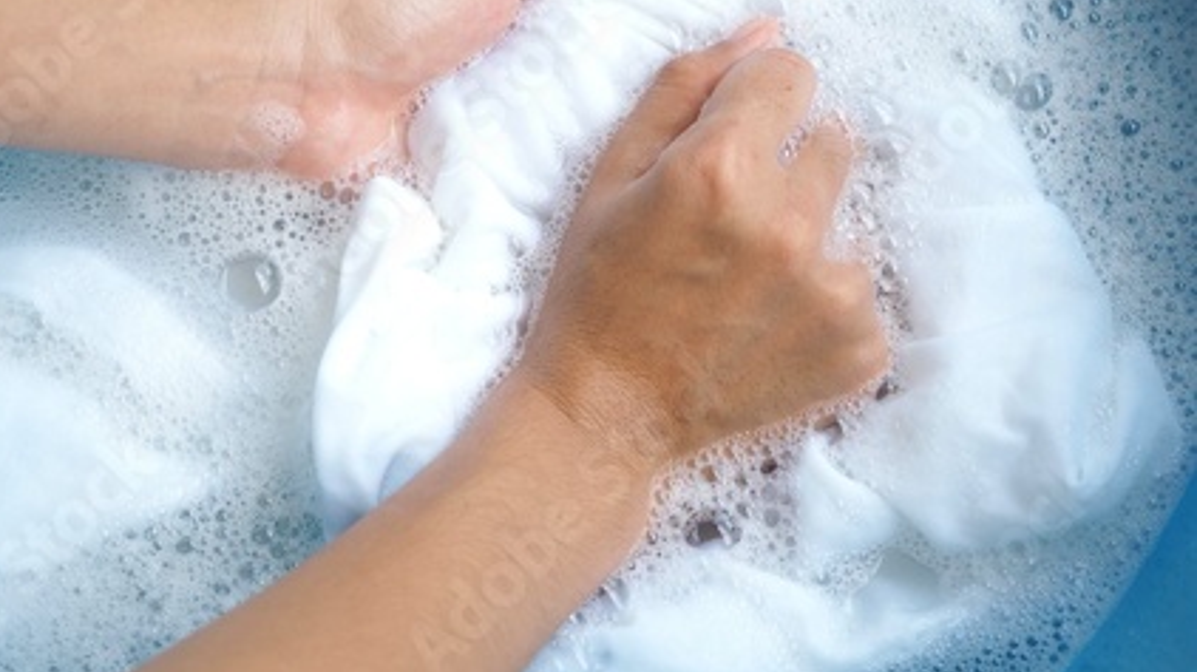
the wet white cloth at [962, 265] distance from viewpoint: 629 millimetres
